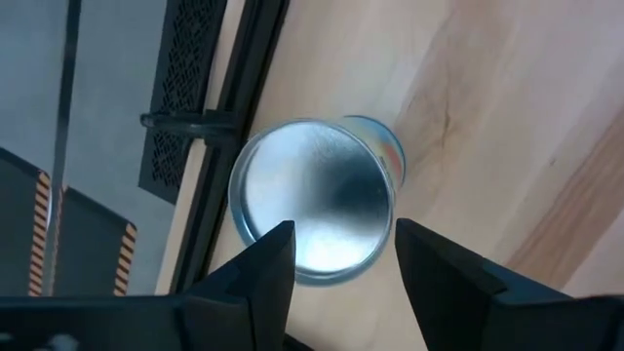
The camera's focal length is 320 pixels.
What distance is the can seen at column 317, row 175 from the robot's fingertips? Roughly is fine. 1 inch
